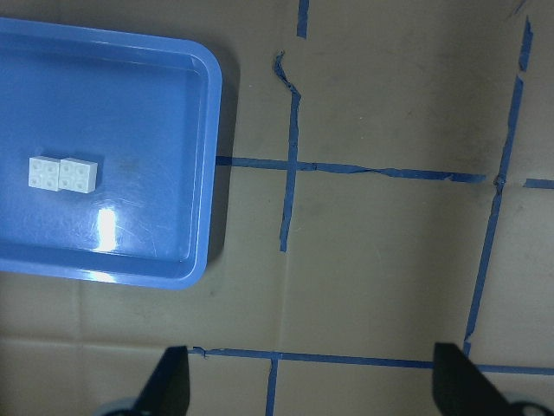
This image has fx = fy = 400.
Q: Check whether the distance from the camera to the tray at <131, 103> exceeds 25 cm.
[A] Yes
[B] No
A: A
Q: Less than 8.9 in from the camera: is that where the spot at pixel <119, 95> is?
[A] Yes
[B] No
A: B
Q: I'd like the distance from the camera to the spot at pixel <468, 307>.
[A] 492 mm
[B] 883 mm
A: A
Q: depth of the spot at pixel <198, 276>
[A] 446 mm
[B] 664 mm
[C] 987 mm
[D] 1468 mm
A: A
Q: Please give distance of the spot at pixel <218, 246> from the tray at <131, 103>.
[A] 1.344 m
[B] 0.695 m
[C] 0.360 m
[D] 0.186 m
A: D
